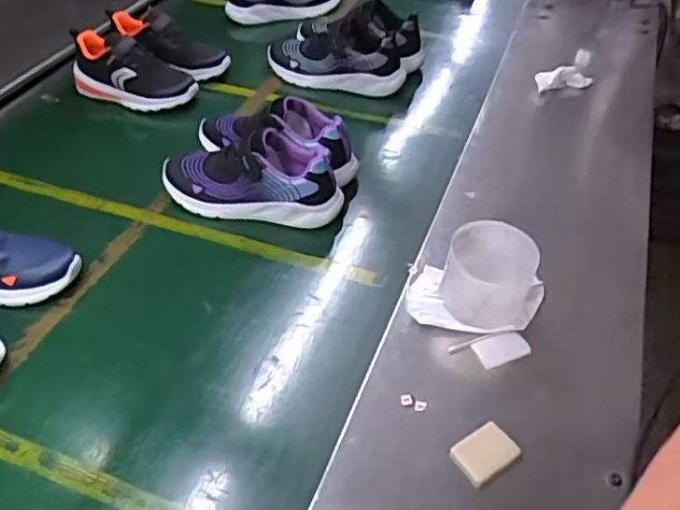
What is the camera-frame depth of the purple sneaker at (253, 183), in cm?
89.8
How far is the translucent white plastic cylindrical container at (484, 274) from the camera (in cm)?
71.4
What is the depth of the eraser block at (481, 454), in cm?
60.4
